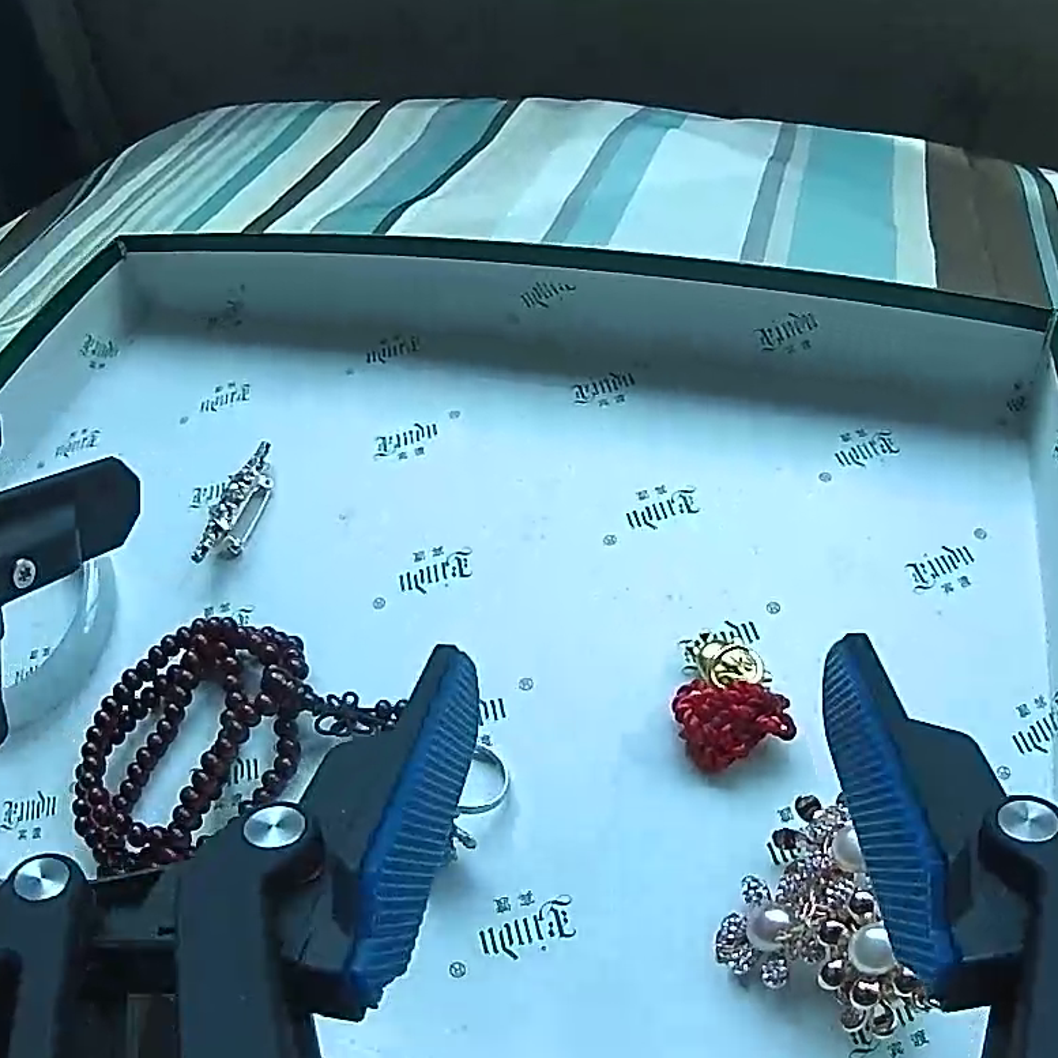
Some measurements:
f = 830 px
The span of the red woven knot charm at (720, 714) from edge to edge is 2.1 centimetres.
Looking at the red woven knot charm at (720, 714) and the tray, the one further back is the tray.
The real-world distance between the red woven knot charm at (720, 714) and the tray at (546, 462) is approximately 9.2 centimetres.
